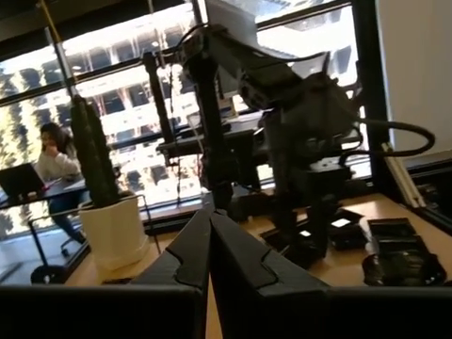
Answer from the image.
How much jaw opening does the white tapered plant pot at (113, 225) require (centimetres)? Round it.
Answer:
12
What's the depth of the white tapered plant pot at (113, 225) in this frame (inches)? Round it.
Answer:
25
